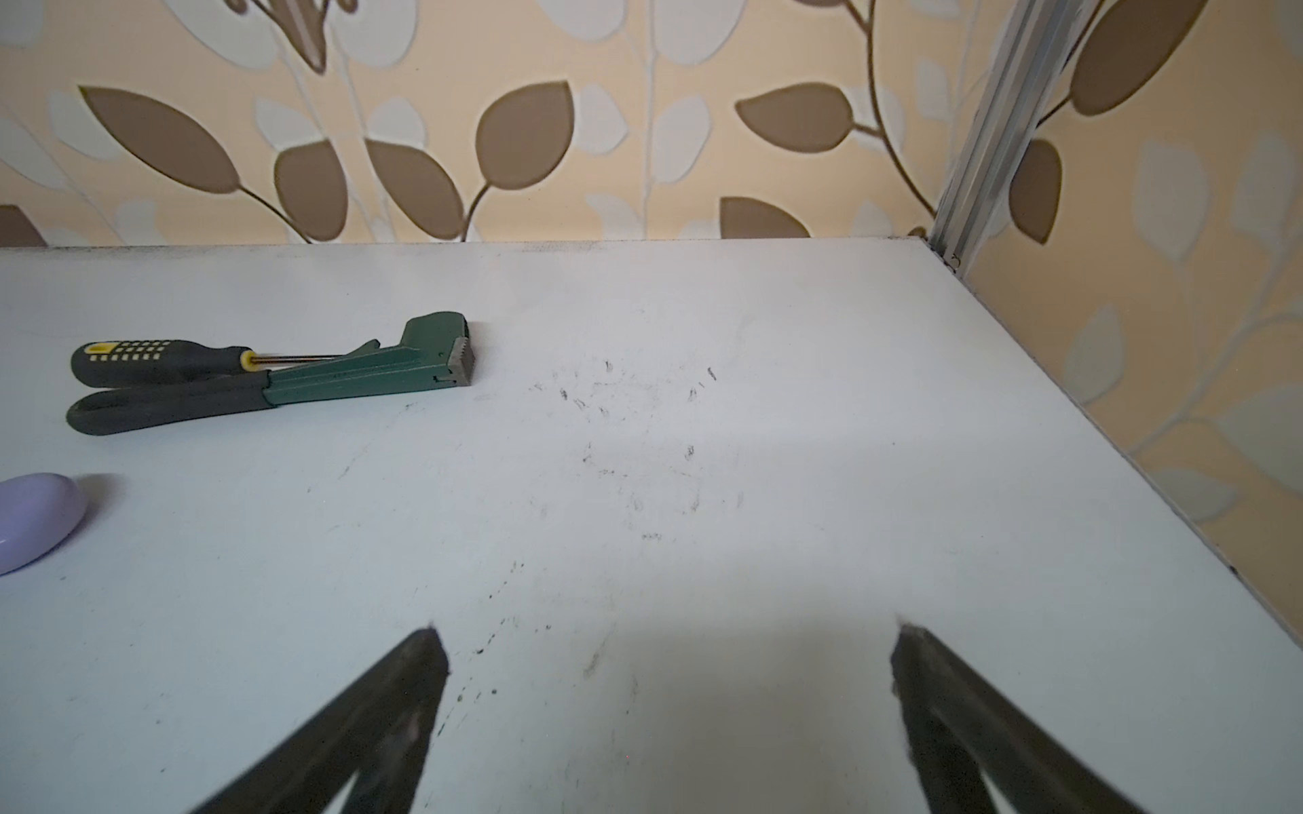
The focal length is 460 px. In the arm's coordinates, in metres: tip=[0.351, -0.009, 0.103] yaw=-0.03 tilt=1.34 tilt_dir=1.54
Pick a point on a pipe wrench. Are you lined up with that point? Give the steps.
Pipe wrench: pixel (368, 378)
Going straight down, the gripper lands at: (659, 780)
Offset right in the picture: about -0.182 m
Offset up in the picture: about 0.185 m
Picture right, in the arm's axes = (cos(yaw), sin(yaw)) = (cos(-0.03), sin(-0.03)) = (1.000, -0.030)
Picture up, in the arm's axes = (-sin(yaw), cos(yaw)) = (0.030, 1.000)
Move = offset right * picture right + offset up * picture up = -0.182 * (1.000, -0.030) + 0.185 * (0.030, 1.000) = (-0.176, 0.190) m
New position = tip + move = (0.351, -0.009) + (-0.176, 0.190) = (0.175, 0.181) m
Distance to move = sqrt((-0.176)^2 + 0.190^2) = 0.259 m
Lined up (within 0.02 m)? 0.259 >= 0.02, so no
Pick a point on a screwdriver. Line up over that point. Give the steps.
Screwdriver: pixel (154, 357)
Going straight down, the gripper lands at: (659, 780)
Offset right in the picture: about -0.314 m
Offset up in the picture: about 0.194 m
Picture right, in the arm's axes = (cos(yaw), sin(yaw)) = (cos(-0.03), sin(-0.03)) = (1.000, -0.030)
Picture up, in the arm's axes = (-sin(yaw), cos(yaw)) = (0.030, 1.000)
Move = offset right * picture right + offset up * picture up = -0.314 * (1.000, -0.030) + 0.194 * (0.030, 1.000) = (-0.308, 0.203) m
New position = tip + move = (0.351, -0.009) + (-0.308, 0.203) = (0.043, 0.194) m
Distance to move = sqrt((-0.308)^2 + 0.203^2) = 0.369 m
Lined up to begin with (within 0.02 m)? 0.369 >= 0.02, so no
